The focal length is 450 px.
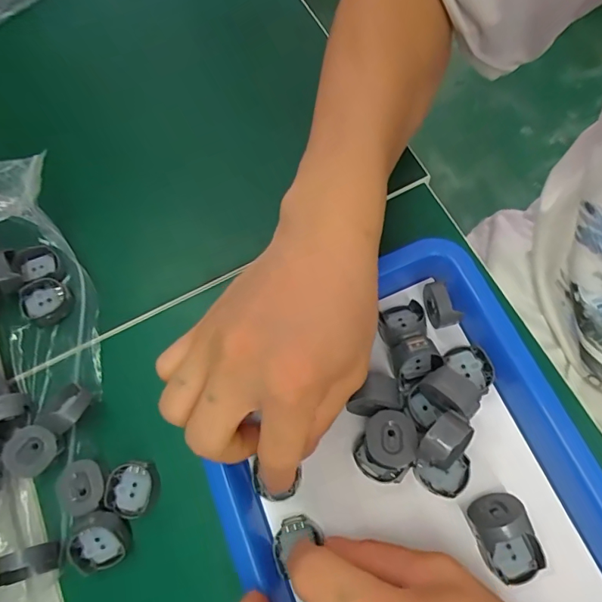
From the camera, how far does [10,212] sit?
0.280 meters

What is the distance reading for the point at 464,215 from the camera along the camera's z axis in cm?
111.3

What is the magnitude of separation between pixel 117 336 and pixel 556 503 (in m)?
0.265

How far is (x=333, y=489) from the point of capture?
0.245m

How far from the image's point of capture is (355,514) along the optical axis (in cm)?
24.0

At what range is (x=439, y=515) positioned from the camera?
234 mm

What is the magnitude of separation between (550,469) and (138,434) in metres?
0.231

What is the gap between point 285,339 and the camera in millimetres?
185

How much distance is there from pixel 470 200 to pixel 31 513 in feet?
3.543

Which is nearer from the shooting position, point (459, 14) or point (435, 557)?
point (435, 557)

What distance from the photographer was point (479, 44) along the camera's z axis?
287 mm

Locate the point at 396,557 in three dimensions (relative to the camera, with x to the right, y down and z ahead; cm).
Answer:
(4.1, 11.0, 19.5)

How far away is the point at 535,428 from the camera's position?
25.0 centimetres

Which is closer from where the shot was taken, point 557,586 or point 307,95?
point 557,586

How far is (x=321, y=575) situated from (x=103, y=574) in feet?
0.428

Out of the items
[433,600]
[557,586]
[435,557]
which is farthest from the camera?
[557,586]

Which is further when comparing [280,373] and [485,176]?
[485,176]

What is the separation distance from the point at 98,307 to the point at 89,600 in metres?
0.157

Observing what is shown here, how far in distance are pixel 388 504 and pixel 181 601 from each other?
119mm

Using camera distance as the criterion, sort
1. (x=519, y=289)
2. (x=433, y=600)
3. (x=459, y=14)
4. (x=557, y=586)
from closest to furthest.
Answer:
1. (x=433, y=600)
2. (x=557, y=586)
3. (x=459, y=14)
4. (x=519, y=289)

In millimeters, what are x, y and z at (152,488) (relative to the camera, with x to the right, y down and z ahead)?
(-82, 103, 251)

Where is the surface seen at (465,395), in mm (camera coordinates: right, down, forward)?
(80, 46, 221)

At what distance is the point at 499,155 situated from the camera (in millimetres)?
1121
